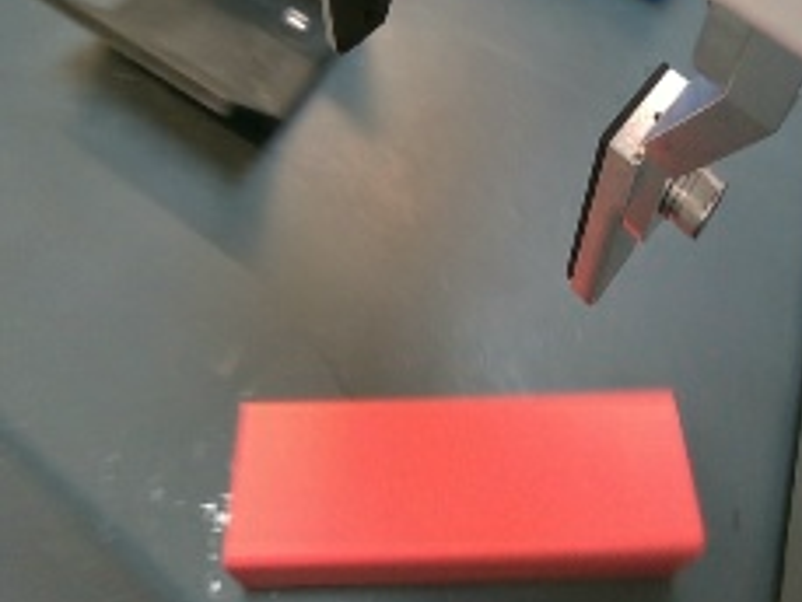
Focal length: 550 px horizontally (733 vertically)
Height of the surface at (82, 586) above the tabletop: 19 millimetres
